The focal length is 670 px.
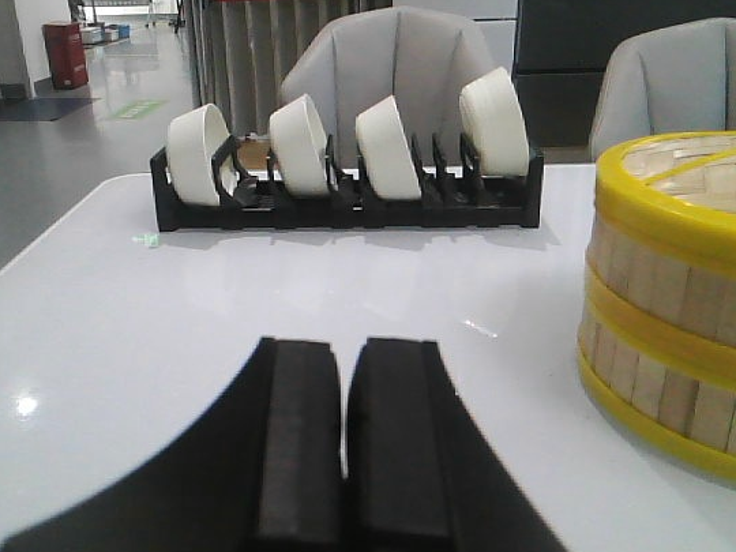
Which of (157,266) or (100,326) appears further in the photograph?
(157,266)

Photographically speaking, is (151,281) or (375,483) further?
(151,281)

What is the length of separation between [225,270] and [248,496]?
0.548m

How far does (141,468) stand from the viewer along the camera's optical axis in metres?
0.079

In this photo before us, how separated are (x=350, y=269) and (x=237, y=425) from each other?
520 mm

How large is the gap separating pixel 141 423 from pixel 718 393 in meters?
0.320

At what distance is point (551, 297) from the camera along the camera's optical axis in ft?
1.817

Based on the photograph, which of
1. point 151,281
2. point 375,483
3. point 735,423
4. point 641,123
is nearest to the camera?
point 375,483

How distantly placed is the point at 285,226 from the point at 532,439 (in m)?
0.380

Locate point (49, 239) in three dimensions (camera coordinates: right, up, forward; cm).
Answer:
(-32.7, 3.8, 68.0)

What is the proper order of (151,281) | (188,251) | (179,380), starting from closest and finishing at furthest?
1. (179,380)
2. (151,281)
3. (188,251)

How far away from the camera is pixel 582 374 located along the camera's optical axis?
0.443 meters

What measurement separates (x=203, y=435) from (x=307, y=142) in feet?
1.994

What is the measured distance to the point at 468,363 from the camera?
1.532 ft

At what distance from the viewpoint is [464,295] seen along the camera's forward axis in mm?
560

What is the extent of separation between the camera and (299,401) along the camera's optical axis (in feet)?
0.312

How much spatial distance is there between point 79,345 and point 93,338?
1.2 cm

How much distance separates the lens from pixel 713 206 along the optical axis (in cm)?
34.2

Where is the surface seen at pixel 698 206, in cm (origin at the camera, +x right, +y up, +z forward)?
(16.7, 3.5, 34.5)

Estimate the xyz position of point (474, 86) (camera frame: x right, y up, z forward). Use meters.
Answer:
(0.110, 0.196, 0.685)

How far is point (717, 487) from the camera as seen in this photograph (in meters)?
0.360

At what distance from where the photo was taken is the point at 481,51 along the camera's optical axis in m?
1.457

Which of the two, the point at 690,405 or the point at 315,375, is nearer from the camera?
the point at 315,375
